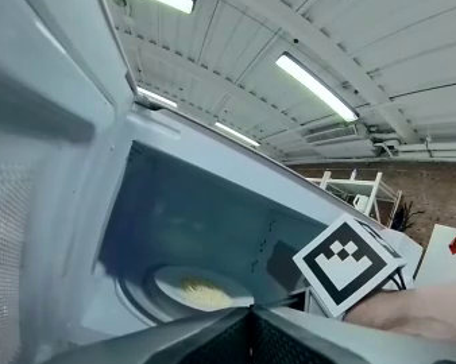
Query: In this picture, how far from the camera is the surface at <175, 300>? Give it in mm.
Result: 230 millimeters.
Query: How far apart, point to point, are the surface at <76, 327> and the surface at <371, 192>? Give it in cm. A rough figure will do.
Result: 311 centimeters.
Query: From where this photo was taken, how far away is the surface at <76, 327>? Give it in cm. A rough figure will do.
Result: 14 centimeters.
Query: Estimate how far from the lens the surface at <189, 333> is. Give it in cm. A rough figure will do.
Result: 7 centimeters.
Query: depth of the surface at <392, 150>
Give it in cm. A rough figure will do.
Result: 261 centimeters.
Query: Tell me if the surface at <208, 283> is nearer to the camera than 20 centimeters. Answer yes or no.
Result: No.
